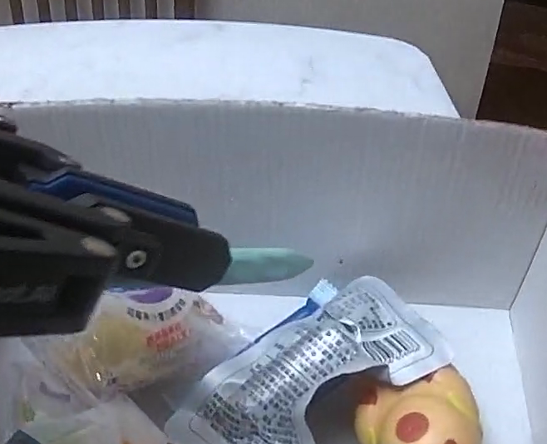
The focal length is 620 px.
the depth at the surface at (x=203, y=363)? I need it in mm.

Roughly 251 millimetres

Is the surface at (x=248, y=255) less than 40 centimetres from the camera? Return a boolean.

True

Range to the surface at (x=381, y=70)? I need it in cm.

Roughly 50.8 centimetres

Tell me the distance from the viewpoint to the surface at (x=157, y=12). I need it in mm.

Roughly 1173 millimetres

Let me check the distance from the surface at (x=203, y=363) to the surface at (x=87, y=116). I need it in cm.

Roughly 11.5 centimetres

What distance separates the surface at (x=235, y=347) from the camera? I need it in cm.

Roughly 26.8 centimetres

